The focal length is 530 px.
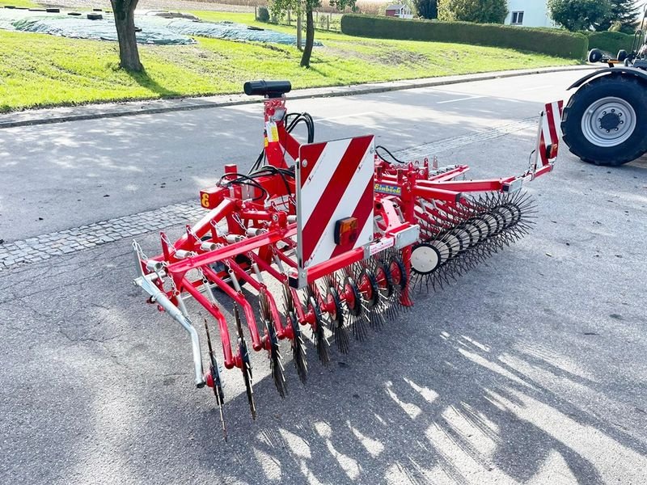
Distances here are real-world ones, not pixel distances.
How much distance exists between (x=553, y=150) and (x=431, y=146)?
445 cm

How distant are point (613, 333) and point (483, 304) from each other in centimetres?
86

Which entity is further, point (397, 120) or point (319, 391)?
point (397, 120)

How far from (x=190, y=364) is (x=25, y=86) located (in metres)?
11.5

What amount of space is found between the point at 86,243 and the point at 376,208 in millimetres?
2673

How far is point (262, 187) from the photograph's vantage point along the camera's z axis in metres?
3.66

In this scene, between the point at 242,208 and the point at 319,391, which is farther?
the point at 242,208

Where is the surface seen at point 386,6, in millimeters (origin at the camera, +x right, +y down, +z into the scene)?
(7481, -27780, 62156)

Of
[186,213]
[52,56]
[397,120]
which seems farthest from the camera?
[52,56]

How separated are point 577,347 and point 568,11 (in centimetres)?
4108

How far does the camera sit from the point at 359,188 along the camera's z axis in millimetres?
2844

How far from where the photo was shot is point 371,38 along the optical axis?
110 ft

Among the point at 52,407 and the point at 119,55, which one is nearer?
the point at 52,407

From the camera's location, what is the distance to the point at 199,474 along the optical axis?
2.35 meters

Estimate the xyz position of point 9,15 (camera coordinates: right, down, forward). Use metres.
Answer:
(-12.07, -8.72, 20.27)

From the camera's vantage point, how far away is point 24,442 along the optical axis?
99.0 inches

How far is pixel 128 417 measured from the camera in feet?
8.82

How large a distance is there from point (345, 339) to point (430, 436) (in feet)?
2.54

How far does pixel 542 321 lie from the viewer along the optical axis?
3672 mm

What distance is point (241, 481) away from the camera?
2.31 meters

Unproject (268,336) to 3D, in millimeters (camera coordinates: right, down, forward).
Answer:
(-274, 467, 2613)

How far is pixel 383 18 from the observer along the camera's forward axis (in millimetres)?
35719

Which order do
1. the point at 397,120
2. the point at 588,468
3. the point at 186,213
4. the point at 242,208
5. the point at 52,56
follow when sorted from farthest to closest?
the point at 52,56, the point at 397,120, the point at 186,213, the point at 242,208, the point at 588,468
